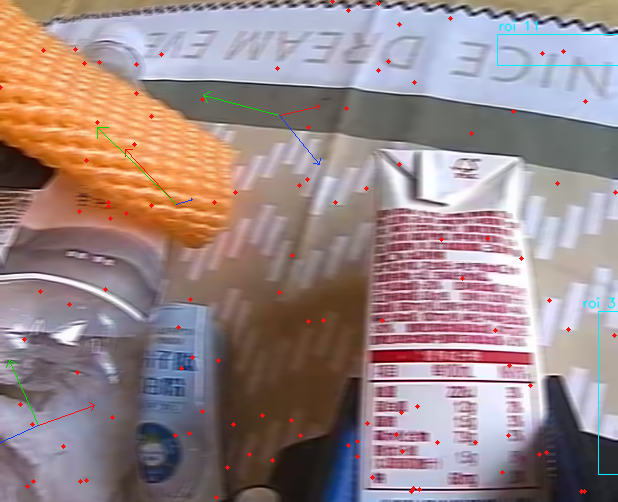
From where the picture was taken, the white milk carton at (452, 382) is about 0.10 m away.
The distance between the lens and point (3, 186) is 0.16 m.
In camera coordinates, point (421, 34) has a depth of 0.22 m.
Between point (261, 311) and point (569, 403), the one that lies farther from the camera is point (261, 311).
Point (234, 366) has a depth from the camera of 0.20 m.
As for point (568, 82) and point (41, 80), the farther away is point (568, 82).
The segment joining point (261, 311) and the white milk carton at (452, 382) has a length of 0.11 m.
